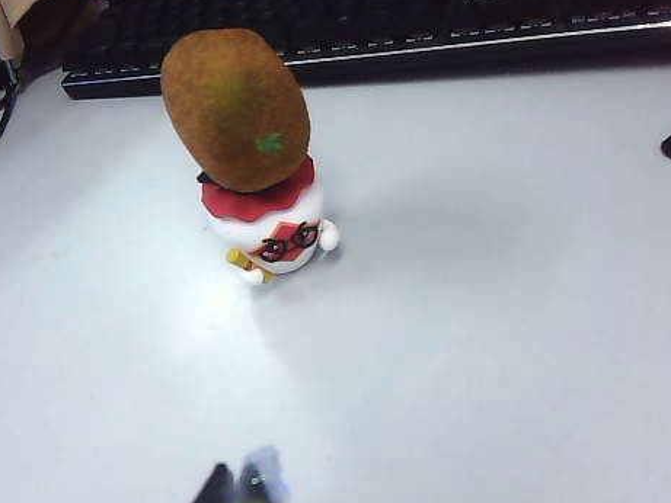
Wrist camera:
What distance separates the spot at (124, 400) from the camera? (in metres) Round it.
0.27 m

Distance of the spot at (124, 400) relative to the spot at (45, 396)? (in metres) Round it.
0.04 m

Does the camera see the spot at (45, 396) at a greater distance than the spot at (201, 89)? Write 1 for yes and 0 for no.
1

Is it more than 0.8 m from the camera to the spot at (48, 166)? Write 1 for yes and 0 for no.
0

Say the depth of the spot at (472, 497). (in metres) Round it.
0.21 m

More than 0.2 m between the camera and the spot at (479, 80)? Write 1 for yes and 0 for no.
1

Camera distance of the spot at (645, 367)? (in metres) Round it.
0.23 m

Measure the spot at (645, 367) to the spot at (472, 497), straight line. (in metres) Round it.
0.08 m

